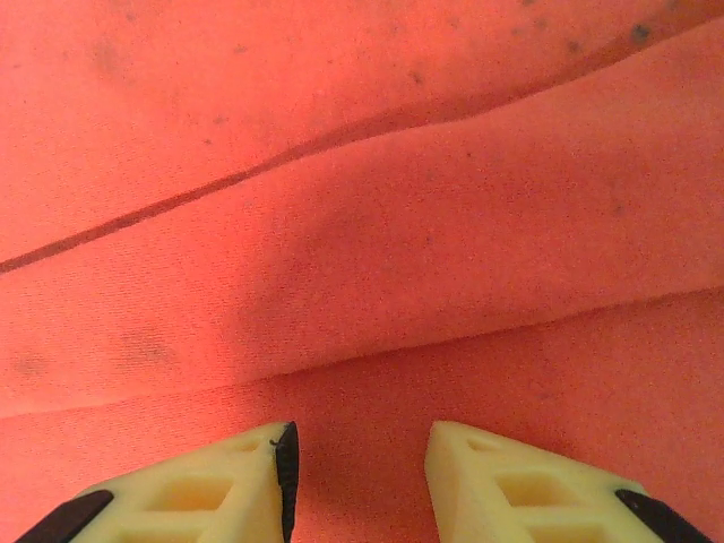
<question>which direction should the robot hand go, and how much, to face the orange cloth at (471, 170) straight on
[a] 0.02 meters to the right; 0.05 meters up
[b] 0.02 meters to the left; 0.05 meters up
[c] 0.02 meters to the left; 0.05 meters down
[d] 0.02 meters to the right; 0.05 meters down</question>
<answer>a</answer>
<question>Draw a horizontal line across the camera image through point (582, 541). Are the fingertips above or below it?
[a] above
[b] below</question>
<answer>a</answer>
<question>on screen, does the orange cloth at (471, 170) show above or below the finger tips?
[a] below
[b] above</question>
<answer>b</answer>
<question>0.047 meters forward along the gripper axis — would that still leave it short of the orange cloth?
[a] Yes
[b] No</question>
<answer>b</answer>
